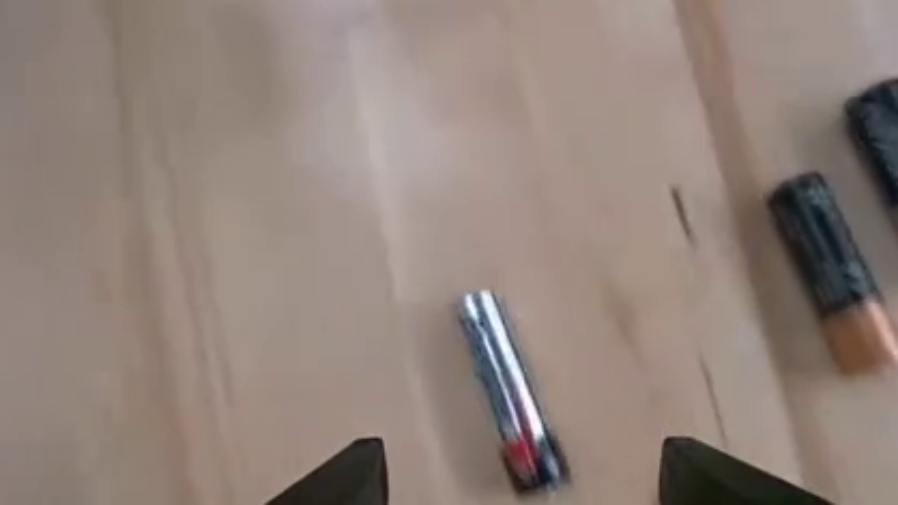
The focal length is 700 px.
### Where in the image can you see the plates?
I'd need a view that shows the plates, and this one doesn't.

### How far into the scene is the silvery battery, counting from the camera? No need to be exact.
0.16 metres

